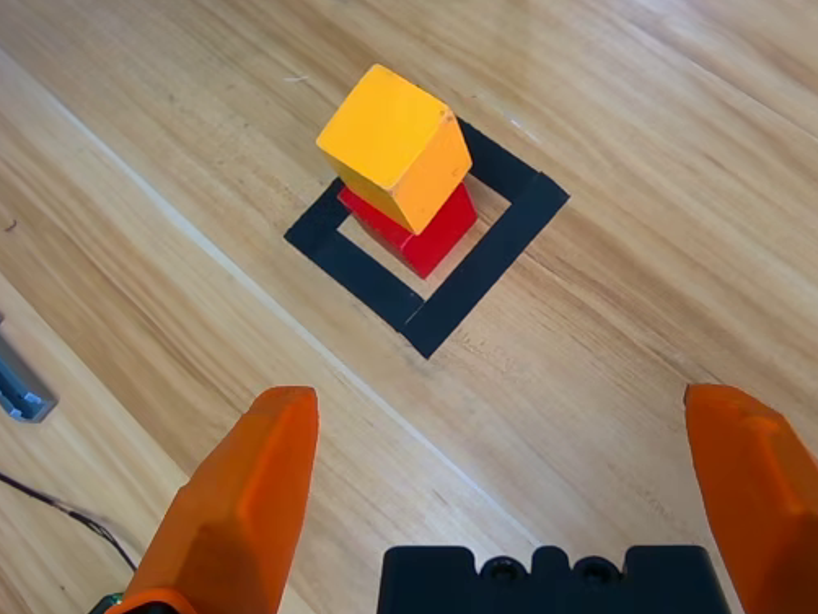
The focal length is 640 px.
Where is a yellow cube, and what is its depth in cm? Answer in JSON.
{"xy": [391, 142], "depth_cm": 23.1}
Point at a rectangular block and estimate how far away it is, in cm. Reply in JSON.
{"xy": [424, 251], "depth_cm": 28.8}
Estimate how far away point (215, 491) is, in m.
0.102
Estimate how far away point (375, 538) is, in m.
0.288
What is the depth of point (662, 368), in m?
0.279
